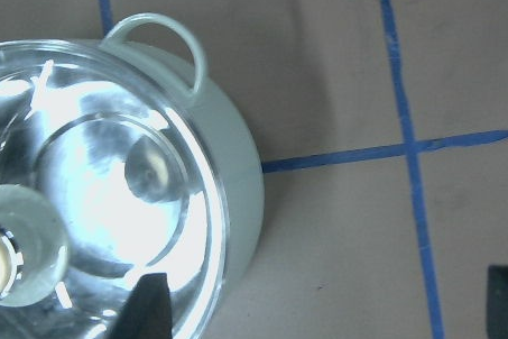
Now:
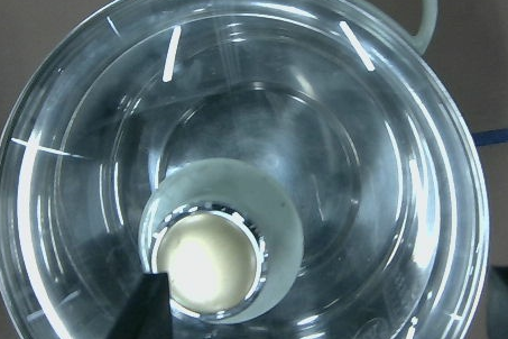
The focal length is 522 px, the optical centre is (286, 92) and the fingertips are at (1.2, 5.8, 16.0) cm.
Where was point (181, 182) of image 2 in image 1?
out of view
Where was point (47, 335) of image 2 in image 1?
out of view
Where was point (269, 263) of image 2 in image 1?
[30, 269]
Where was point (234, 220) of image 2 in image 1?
[3, 236]
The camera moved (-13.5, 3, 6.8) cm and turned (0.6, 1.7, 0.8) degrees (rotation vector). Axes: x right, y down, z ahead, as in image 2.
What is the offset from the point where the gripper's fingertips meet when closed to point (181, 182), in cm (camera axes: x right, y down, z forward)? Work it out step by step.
In image 1: out of view, so can't triangulate
Estimated depth ≈ 21.9 cm
Right of the camera = (x − centre x) × depth / focal length = (181 − 286) × 21.9 / 522 = -4.4 cm
Down from the camera = (y − centre y) × depth / focal length = (182 − 92) × 21.9 / 522 = 3.8 cm
Offset = (right, down, depth) − fingertips = (-4.4, 3.8, 21.9) − (1.2, 5.8, 16.0) = (-5.6, -2.0, 5.9) cm
Would closing now pinch that exact spot? no
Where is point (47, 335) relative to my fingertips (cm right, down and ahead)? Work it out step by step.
In image 1: out of view, so can't triangulate
Estimated depth ≈ 26.1 cm
Right of the camera = (x − centre x) × depth / focal length = (47 − 286) × 26.1 / 522 = -12.0 cm
Down from the camera = (y − centre y) × depth / focal length = (335 − 92) × 26.1 / 522 = 12.2 cm
Offset = (right, down, depth) − fingertips = (-12.0, 12.2, 26.1) − (1.2, 5.8, 16.0) = (-13.2, 6.4, 10.1) cm
Would closing now pinch that exact spot? no
